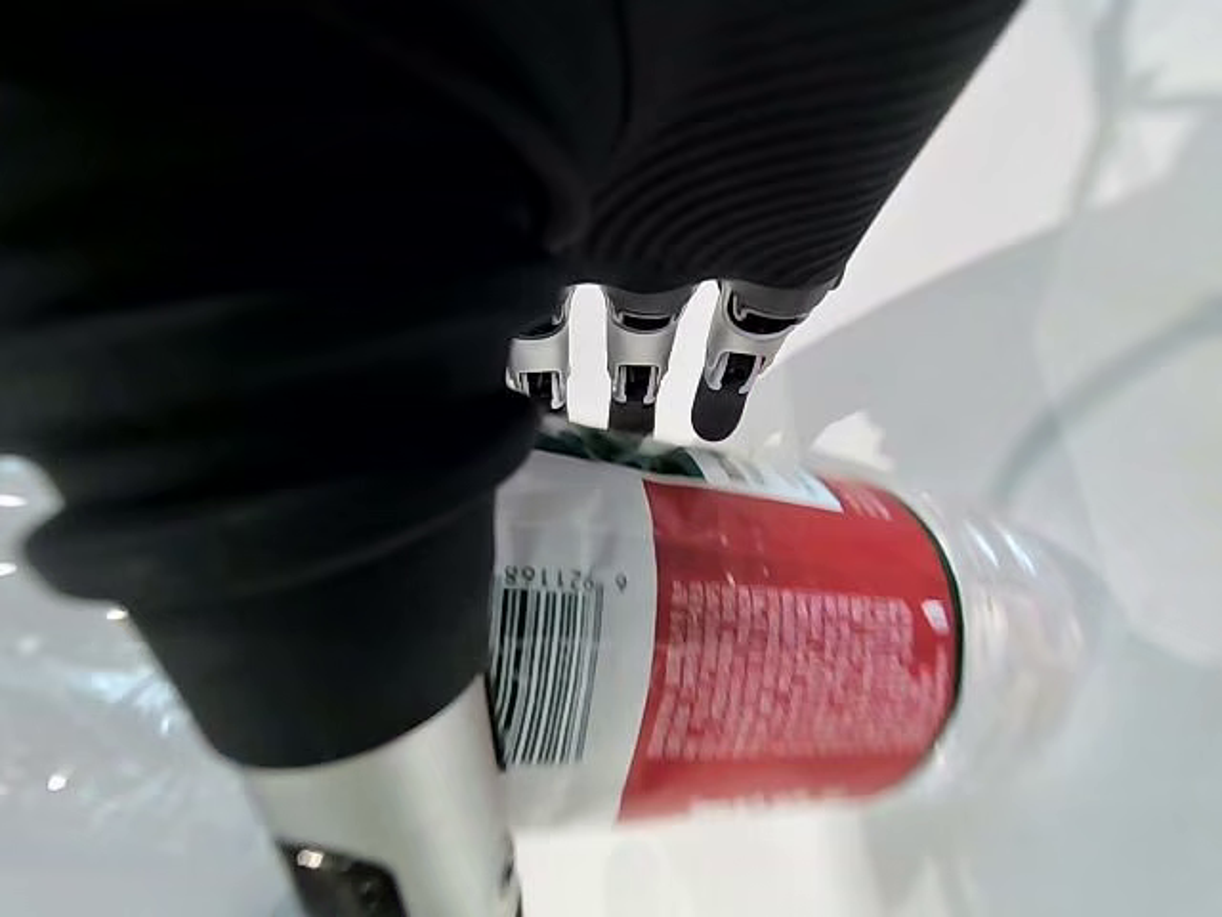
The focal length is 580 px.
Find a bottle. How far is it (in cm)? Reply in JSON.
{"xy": [728, 631], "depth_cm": 8.6}
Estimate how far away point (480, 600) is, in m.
0.065
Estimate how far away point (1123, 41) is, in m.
0.120
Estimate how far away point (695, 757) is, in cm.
8.6
